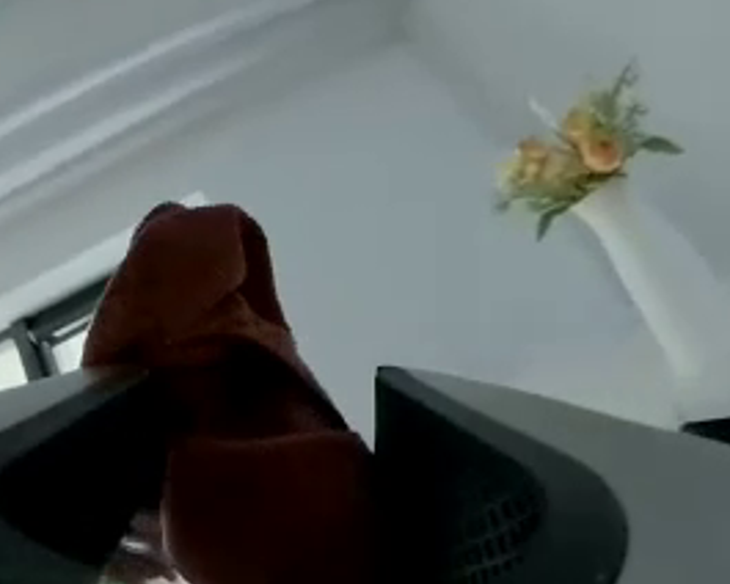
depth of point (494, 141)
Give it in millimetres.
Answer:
1447 millimetres
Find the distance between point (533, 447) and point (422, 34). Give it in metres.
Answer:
1.647 metres
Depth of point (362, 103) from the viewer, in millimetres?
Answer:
1403 millimetres
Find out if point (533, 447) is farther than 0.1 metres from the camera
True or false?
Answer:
False
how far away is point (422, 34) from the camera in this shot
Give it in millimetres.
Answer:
1388 millimetres
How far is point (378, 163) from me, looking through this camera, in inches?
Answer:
54.3 inches
